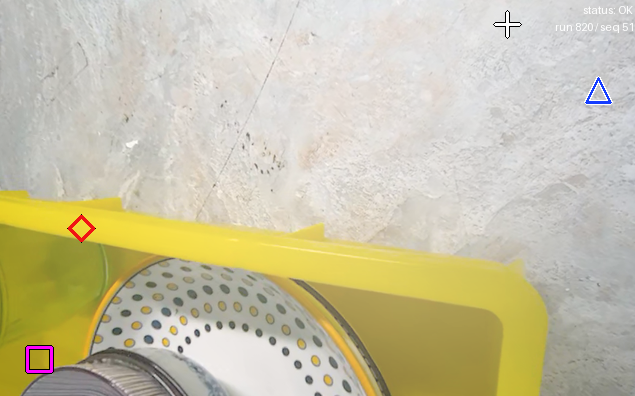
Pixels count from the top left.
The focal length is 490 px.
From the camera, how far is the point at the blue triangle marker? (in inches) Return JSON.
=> {"result_in": 9.0}
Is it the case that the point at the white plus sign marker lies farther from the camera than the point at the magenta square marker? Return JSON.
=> {"result": false}
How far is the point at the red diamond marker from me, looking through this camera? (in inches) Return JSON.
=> {"result_in": 8.8}
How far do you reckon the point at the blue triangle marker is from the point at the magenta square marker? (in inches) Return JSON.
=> {"result_in": 16.3}
